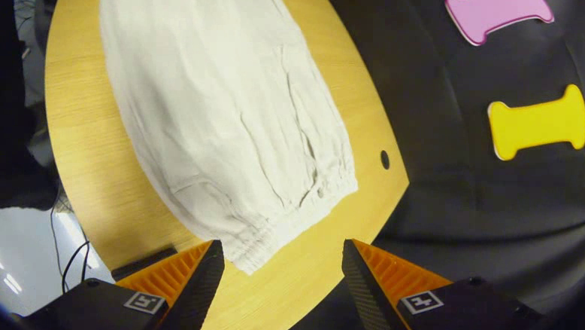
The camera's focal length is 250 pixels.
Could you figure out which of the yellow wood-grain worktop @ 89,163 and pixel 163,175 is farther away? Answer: pixel 163,175
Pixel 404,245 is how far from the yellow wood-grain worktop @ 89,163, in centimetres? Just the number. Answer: 90.3
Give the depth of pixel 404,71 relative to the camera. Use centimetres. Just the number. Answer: 53.6
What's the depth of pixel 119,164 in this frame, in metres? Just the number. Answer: 0.184
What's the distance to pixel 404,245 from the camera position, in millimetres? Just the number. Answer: 759
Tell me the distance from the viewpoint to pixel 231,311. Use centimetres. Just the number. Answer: 23.7
